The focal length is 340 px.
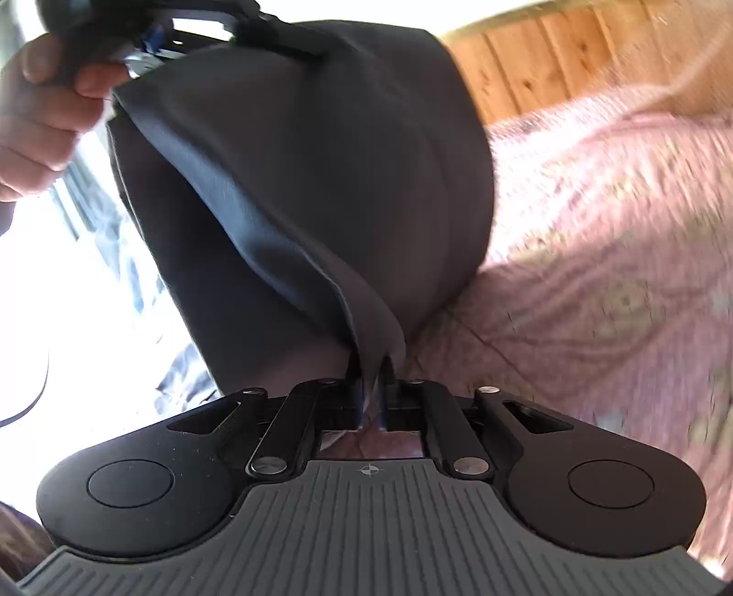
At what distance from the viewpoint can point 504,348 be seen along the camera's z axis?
0.24 meters

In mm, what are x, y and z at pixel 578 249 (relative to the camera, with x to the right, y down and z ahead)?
(190, -41, 277)

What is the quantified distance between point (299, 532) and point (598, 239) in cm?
33.3

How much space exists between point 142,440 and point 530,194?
442mm

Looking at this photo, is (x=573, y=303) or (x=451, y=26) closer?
(x=573, y=303)

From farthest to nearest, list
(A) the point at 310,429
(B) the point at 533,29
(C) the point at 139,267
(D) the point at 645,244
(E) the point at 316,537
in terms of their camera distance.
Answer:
1. (C) the point at 139,267
2. (B) the point at 533,29
3. (D) the point at 645,244
4. (A) the point at 310,429
5. (E) the point at 316,537

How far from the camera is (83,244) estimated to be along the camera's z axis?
3.149ft

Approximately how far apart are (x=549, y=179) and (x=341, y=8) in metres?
0.45

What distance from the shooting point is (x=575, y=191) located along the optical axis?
1.131 feet

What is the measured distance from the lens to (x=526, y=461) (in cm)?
5.7

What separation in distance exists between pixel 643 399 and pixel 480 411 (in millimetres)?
156

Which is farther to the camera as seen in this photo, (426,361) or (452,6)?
(452,6)

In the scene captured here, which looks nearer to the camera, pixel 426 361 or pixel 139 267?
pixel 426 361

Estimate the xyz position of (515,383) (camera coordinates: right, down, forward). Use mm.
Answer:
(96, 62, 215)

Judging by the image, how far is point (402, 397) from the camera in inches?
3.75

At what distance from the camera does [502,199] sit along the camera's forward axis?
41.3 cm

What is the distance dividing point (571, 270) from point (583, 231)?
2.43 inches

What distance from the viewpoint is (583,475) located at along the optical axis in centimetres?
5.0

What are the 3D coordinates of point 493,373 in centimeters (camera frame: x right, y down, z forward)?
(8.5, 5.8, 23.1)

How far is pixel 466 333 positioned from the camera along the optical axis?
0.901ft

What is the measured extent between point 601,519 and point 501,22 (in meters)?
0.57

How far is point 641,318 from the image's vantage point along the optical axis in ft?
0.61

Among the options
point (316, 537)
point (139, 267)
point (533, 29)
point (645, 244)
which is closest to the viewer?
point (316, 537)
